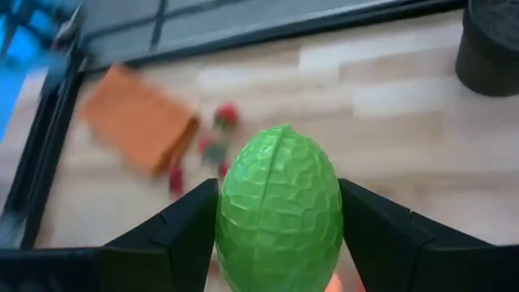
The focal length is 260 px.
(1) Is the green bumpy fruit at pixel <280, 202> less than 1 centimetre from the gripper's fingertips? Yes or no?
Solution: no
